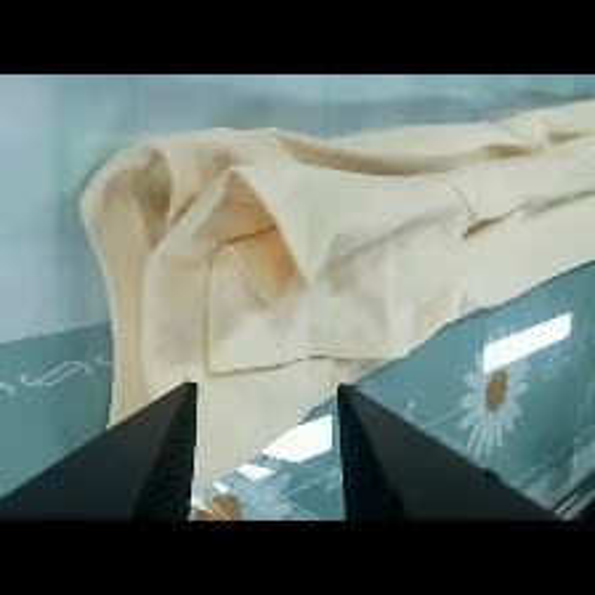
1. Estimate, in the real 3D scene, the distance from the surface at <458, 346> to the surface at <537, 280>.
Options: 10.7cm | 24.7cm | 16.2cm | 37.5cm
10.7cm
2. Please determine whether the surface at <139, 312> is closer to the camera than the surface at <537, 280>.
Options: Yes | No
Yes
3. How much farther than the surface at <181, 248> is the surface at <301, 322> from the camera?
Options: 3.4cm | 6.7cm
6.7cm
